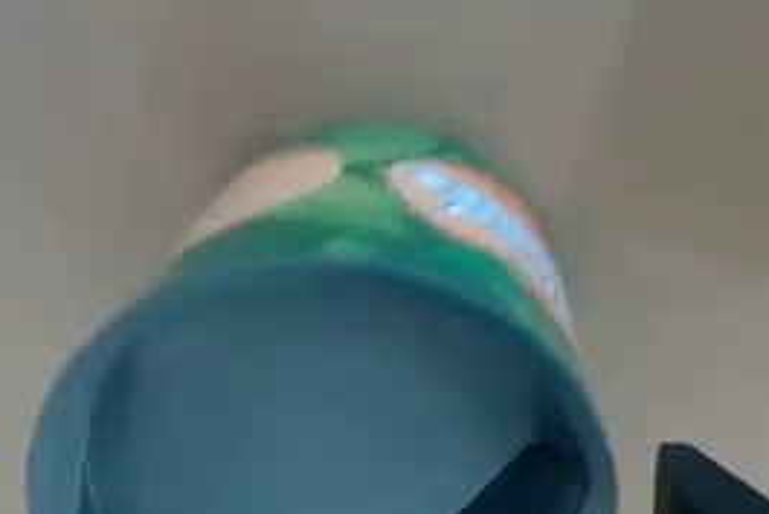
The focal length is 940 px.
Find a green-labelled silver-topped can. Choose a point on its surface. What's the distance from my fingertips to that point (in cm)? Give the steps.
Where the fingertips would meet: at (603, 484), depth ≈ 11.0 cm
Green-labelled silver-topped can: at (291, 410), depth ≈ 11.3 cm
Forward = object depth - fingertip depth = 11.3 - 11.0 = 0.3 cm
Right of the fingertips ≈ -3.7 cm
Down from the fingertips ≈ -0.8 cm
Distance = sqrt(forward^2 + right^2 + down^2) = sqrt(0.3^2 + (-3.7)^2 + (-0.8)^2) = 3.8 cm
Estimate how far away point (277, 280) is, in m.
0.105
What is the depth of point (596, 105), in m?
0.141
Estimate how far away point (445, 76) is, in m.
0.138
